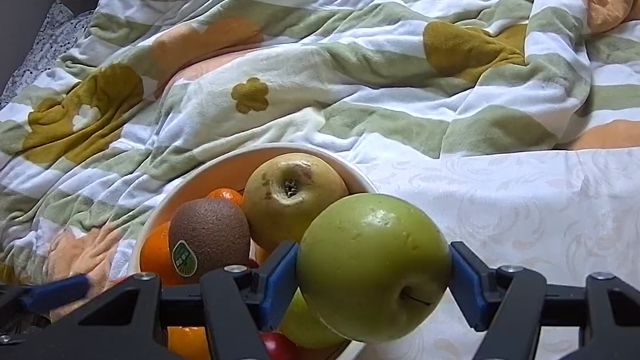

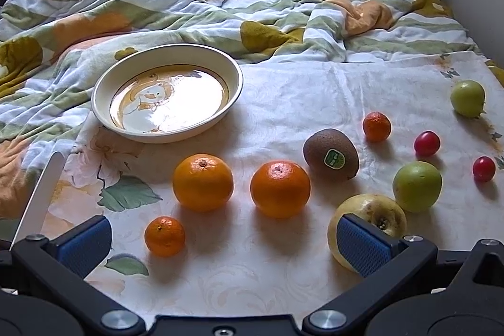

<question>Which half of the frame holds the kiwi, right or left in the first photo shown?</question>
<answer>Left</answer>
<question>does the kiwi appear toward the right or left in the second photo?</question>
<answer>Right</answer>
